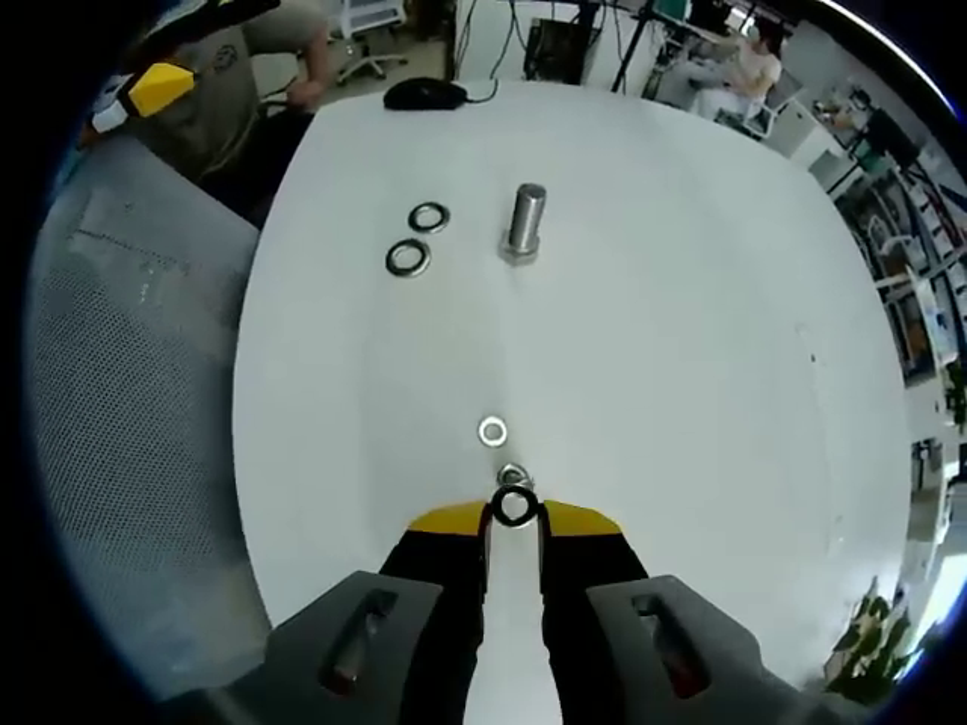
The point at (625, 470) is 0.0 centimetres above the tabletop.
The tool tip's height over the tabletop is 6.8 centimetres.
